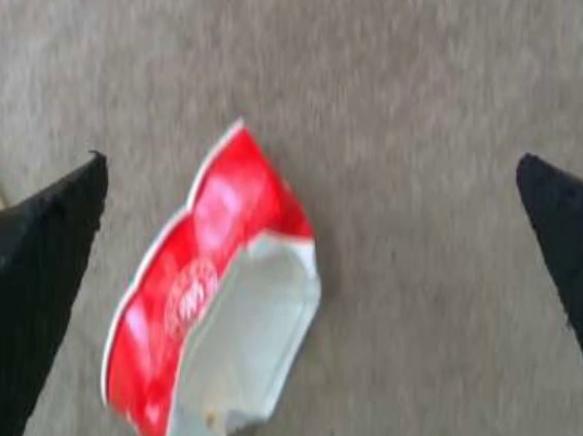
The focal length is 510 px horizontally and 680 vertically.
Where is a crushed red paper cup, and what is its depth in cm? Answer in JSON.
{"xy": [211, 292], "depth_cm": 29.3}
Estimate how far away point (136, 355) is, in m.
0.31
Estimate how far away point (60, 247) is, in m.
0.10
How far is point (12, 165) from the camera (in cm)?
44.0
